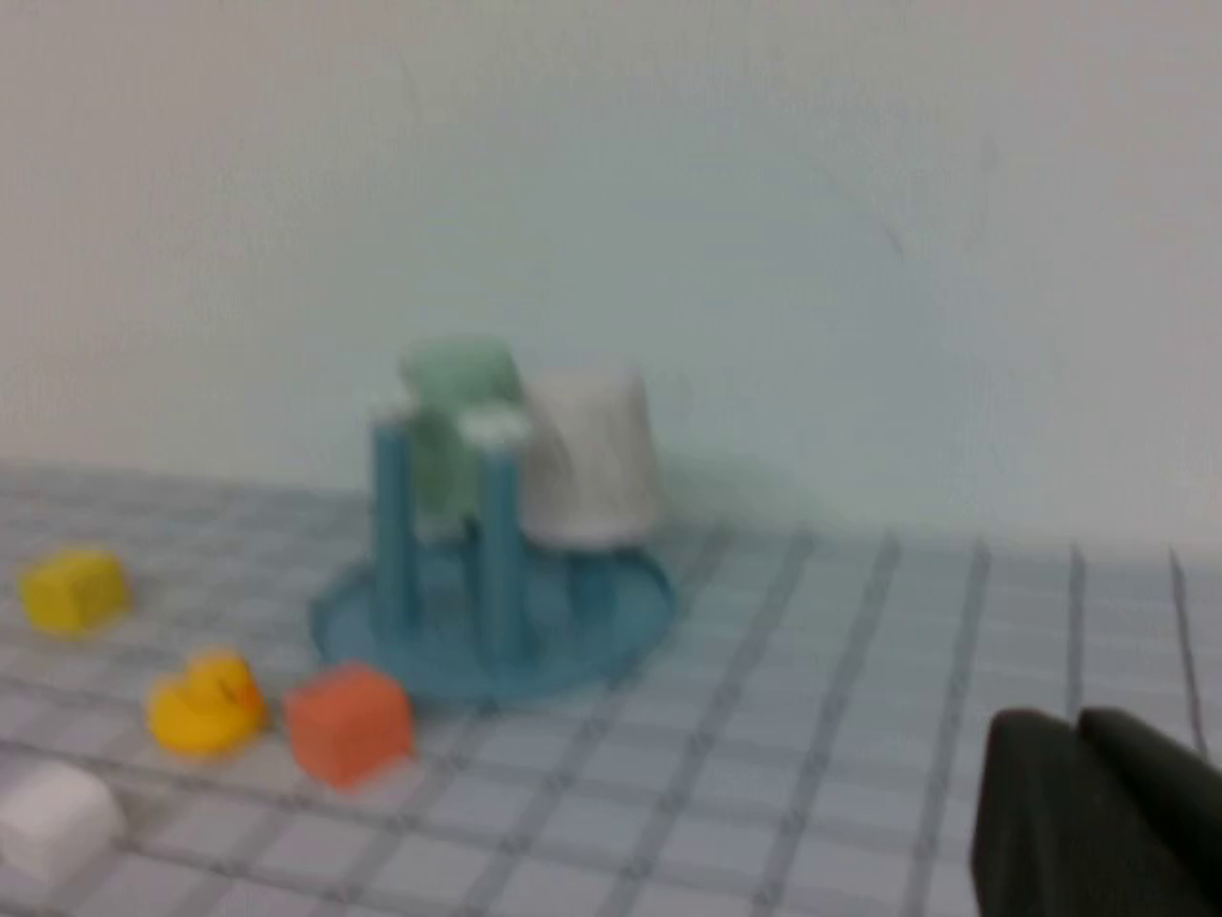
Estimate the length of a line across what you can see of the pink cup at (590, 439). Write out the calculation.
True size: about 7.7 cm
Edges: (590, 369), (590, 549)
Size in the image = 549 - 369 = 180 px
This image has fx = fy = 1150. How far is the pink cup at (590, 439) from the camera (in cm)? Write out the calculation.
Depth = focal length * true size / size in the image = 1150 * 7.7 / 180 = 49.2 cm
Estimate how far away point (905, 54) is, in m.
0.497
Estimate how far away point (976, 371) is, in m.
0.543
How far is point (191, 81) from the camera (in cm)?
59.1
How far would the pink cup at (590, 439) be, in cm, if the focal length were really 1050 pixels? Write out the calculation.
Depth = focal length * true size / size in the image = 1050 * 7.7 / 180 = 44.9 cm
